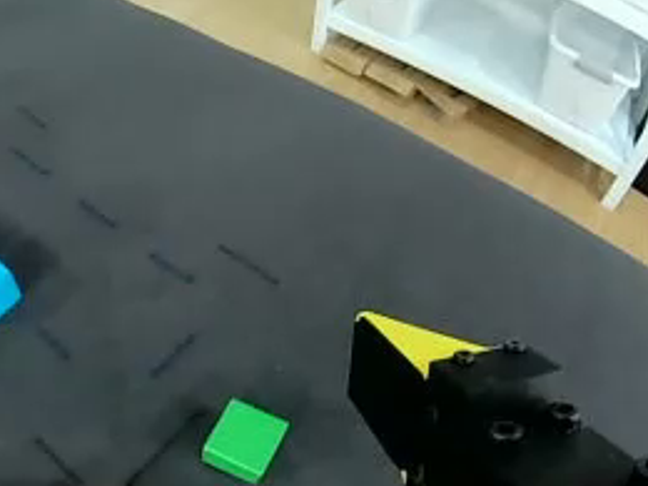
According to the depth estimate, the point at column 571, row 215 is 1.4m from the camera.
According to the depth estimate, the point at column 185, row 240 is 0.3m from the camera.
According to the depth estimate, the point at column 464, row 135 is 1.5m from the camera.
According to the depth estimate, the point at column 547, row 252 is 0.4m from the camera.
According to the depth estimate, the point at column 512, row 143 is 1.6m from the camera.
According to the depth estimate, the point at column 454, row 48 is 1.5m from the camera.
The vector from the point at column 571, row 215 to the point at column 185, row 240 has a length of 1.4m.
